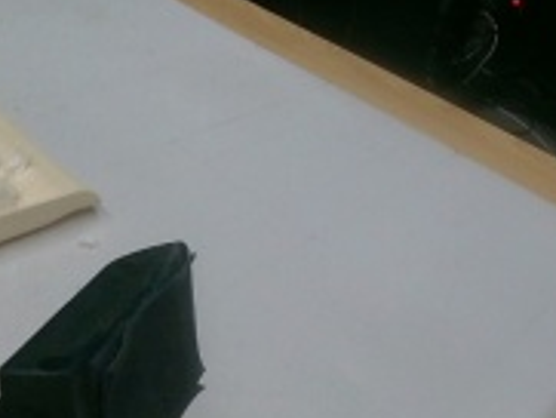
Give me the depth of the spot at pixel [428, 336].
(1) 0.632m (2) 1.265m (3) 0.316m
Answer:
(3) 0.316m
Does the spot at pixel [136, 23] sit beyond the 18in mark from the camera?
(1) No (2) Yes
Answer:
(2) Yes
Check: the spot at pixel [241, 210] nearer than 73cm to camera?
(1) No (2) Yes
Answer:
(2) Yes
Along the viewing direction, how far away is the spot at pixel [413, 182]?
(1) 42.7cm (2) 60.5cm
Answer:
(1) 42.7cm
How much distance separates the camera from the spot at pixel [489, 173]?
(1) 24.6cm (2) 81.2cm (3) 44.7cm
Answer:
(3) 44.7cm
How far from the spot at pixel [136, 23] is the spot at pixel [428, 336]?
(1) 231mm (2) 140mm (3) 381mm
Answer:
(3) 381mm
